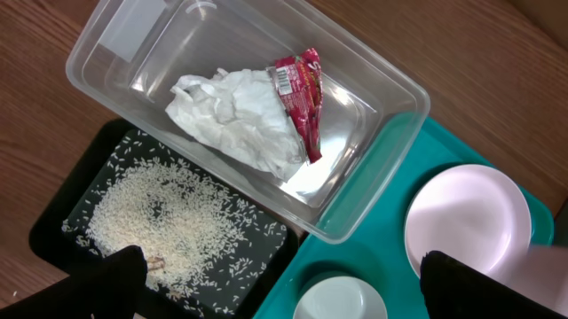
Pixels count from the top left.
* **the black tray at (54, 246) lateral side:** Left
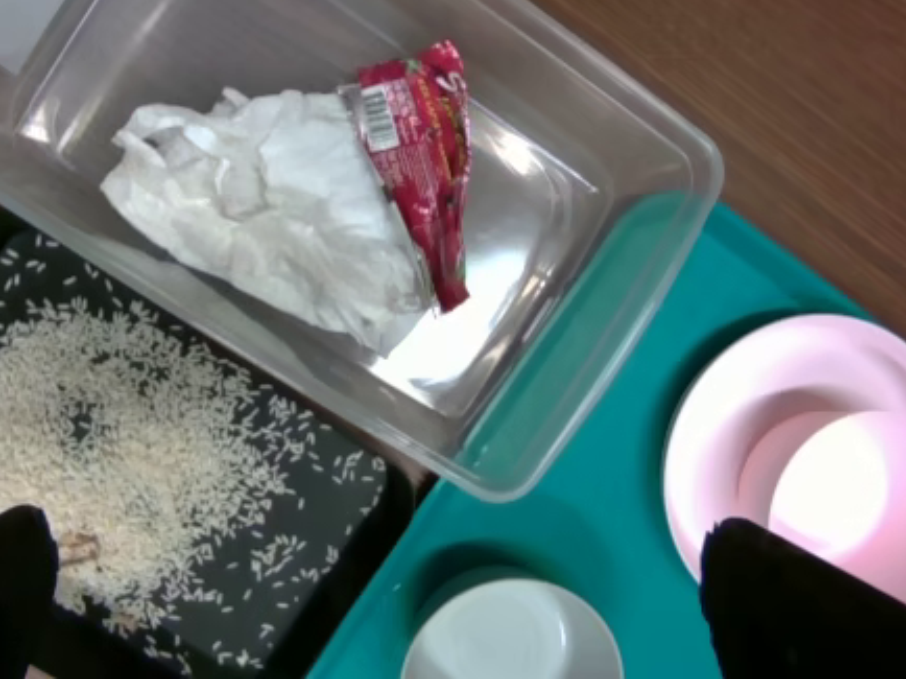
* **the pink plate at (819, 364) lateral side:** Right
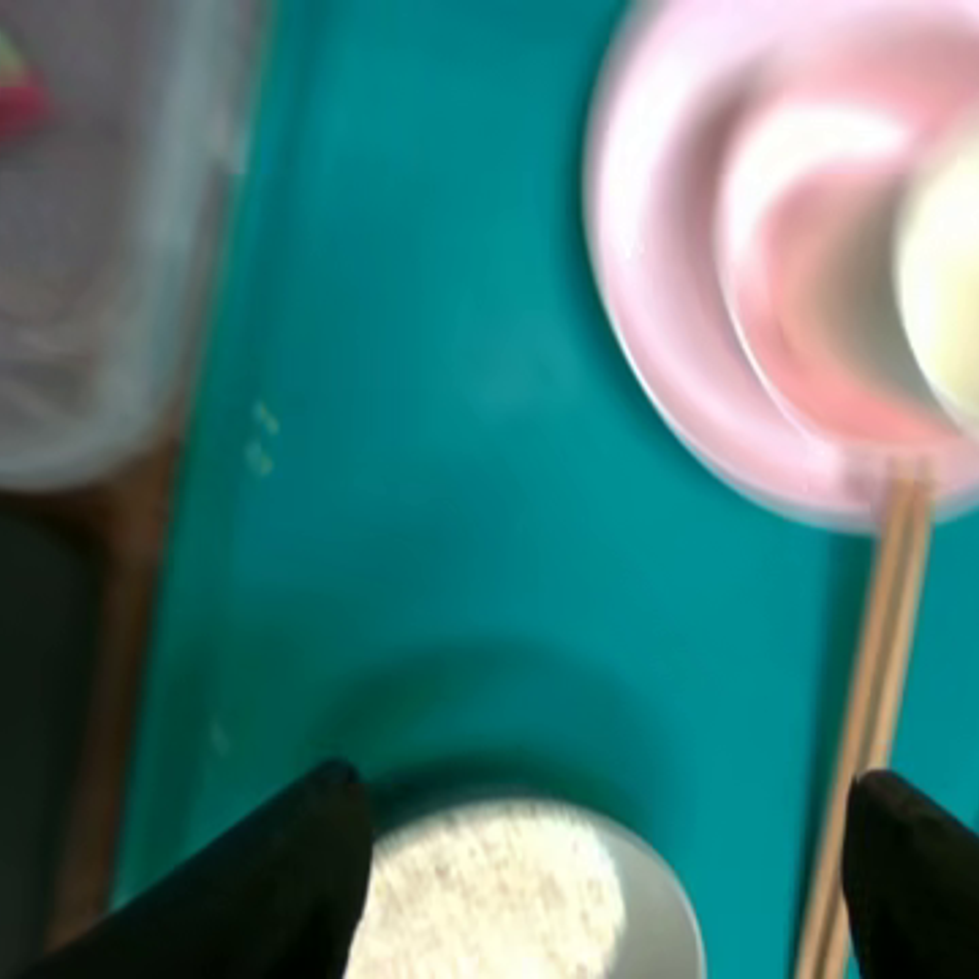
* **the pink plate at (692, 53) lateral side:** Right
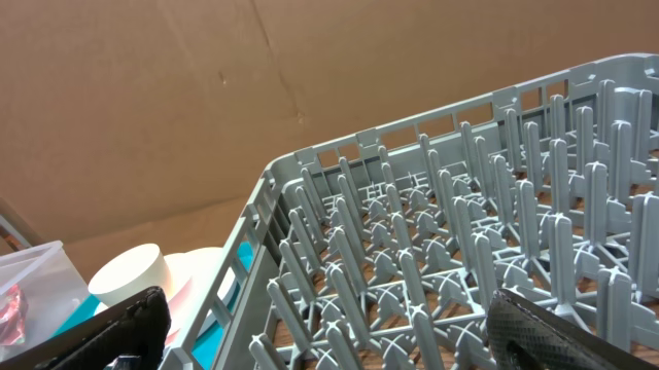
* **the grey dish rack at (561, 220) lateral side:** Right
